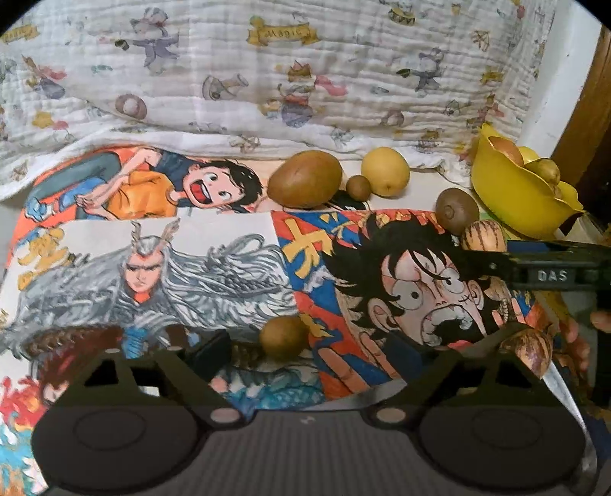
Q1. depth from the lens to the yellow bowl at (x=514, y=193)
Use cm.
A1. Roughly 29.3 centimetres from the viewpoint.

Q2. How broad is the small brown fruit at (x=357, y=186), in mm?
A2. I'd estimate 28 millimetres.

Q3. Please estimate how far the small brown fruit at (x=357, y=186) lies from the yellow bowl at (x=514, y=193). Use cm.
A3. Straight line: 22.1 centimetres.

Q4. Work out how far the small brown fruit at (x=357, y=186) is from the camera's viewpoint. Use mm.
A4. 288 millimetres or so.

